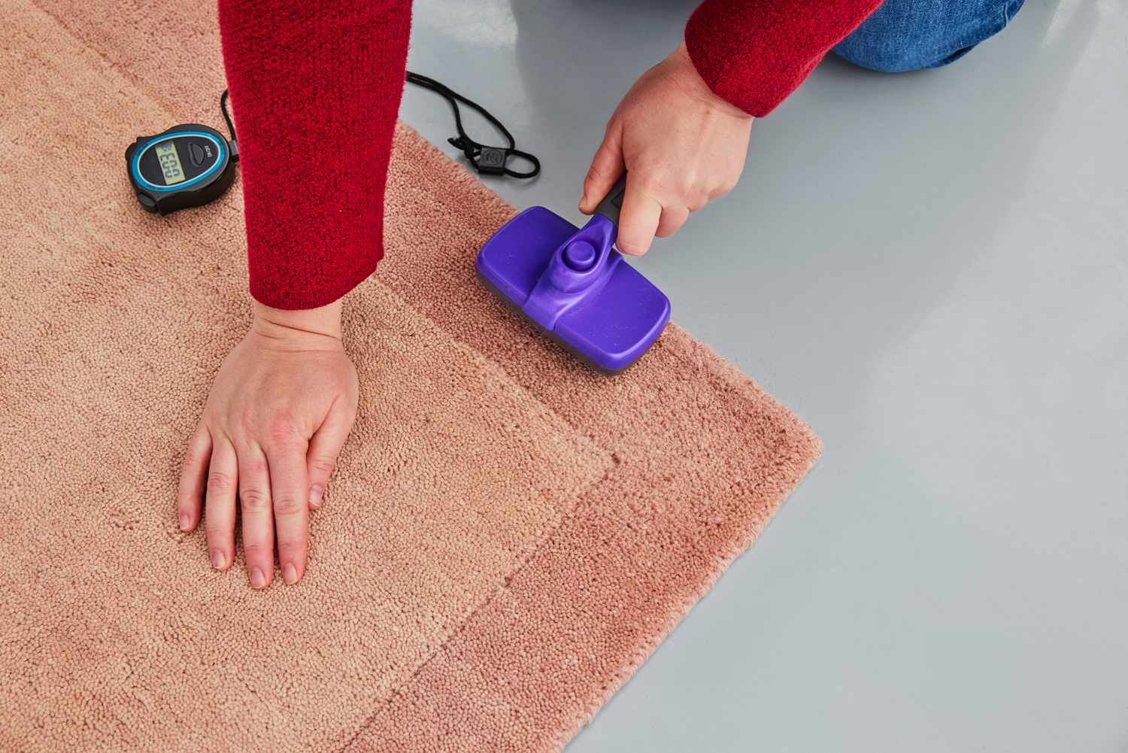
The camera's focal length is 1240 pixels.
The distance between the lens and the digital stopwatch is 0.77 metres.
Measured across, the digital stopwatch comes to 0.07 metres.
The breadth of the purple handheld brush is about 0.11 metres.
